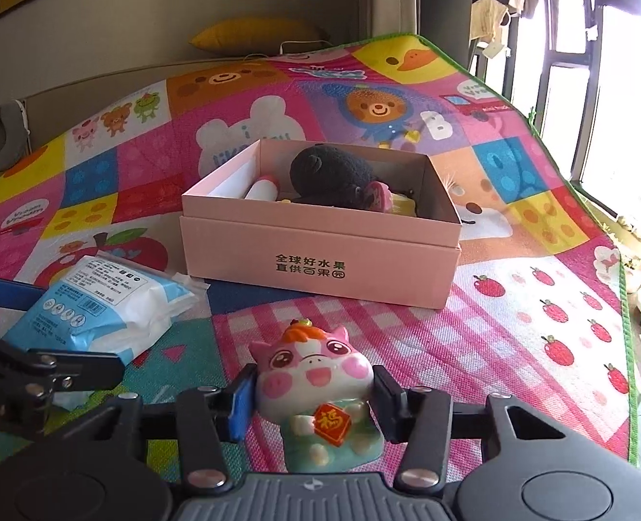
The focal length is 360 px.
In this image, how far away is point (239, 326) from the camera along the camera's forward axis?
0.746 ft

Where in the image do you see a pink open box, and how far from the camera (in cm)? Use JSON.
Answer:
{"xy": [322, 260], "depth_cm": 24.4}

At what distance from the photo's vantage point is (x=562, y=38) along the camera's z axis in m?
2.00

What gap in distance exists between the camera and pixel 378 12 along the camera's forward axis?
0.63 metres

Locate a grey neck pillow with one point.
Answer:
(0, 134)

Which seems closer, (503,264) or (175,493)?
(175,493)

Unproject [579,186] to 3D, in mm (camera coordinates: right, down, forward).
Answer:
(1867, -573, 2083)

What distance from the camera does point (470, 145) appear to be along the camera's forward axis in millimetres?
463

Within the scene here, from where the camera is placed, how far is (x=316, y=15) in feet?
3.60

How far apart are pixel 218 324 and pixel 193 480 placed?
0.595ft

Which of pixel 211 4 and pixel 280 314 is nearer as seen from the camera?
pixel 280 314

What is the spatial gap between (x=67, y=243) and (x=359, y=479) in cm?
38.5

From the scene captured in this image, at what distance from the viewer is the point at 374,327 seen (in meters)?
0.23

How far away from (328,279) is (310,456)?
15.9 centimetres

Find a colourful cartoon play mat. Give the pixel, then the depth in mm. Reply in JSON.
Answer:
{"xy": [526, 328], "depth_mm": 238}

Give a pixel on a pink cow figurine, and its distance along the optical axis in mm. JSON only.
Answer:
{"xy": [314, 384], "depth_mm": 110}

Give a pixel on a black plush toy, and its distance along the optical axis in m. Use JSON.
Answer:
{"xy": [332, 176], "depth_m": 0.336}

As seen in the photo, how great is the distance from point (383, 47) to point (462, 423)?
2.480 feet

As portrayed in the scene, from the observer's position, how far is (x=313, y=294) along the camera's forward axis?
26.1 cm

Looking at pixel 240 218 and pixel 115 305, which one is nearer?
pixel 115 305

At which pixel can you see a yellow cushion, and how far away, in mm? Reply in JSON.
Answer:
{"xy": [255, 33], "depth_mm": 923}

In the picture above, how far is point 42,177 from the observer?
44.4 centimetres

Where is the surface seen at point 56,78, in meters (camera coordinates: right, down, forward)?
(-1.117, -0.814, 1.097)
